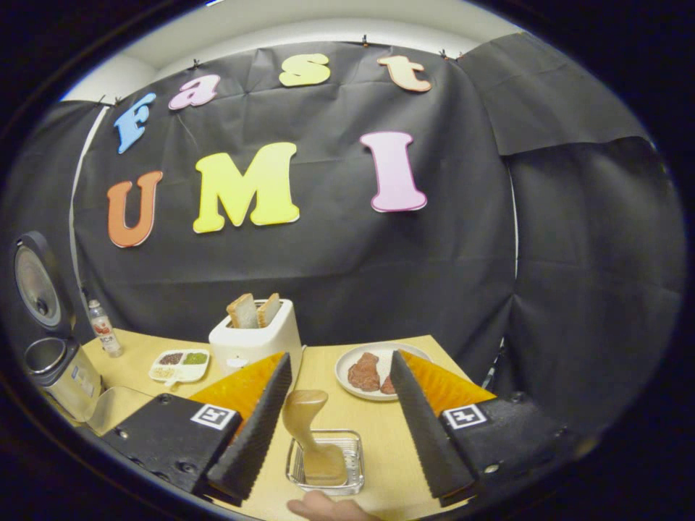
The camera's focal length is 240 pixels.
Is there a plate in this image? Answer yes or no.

Yes

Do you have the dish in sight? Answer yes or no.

Yes

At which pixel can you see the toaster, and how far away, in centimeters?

(255, 339), 33 cm

